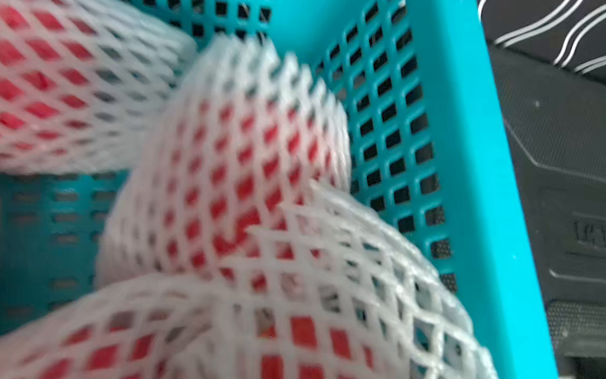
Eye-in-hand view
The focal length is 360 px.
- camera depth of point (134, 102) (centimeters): 15
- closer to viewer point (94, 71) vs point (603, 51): point (94, 71)
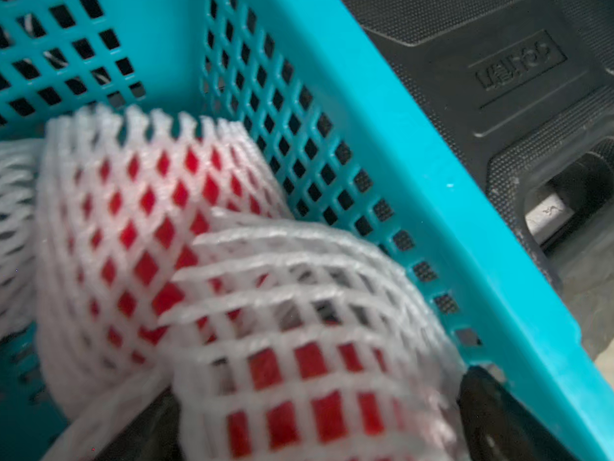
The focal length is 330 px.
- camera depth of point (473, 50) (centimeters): 15
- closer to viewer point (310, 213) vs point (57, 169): point (57, 169)
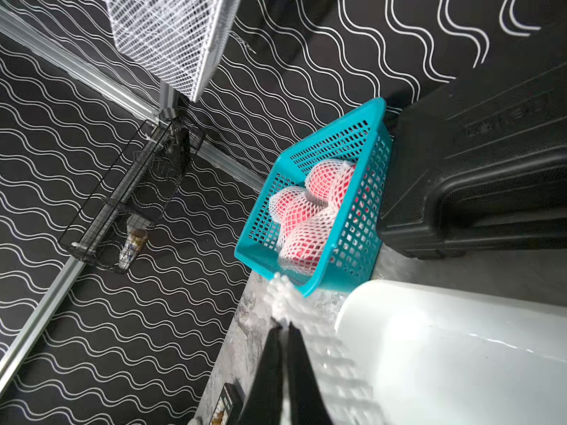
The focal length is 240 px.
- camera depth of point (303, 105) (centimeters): 46
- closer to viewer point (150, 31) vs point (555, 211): point (555, 211)
